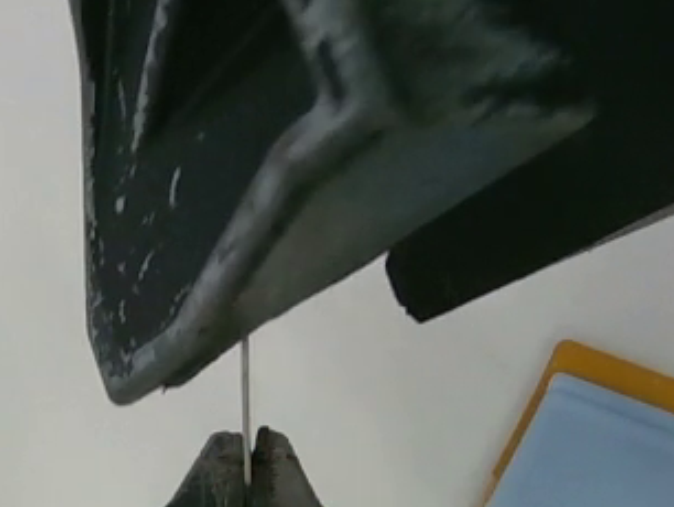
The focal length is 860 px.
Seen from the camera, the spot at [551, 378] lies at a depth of 319 mm.
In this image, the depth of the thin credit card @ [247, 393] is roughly 362 mm.
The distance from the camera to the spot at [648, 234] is 334 mm.
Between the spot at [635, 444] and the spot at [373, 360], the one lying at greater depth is the spot at [373, 360].
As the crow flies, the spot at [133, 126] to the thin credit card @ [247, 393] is 278 mm.
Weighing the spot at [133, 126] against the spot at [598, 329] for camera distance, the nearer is the spot at [133, 126].
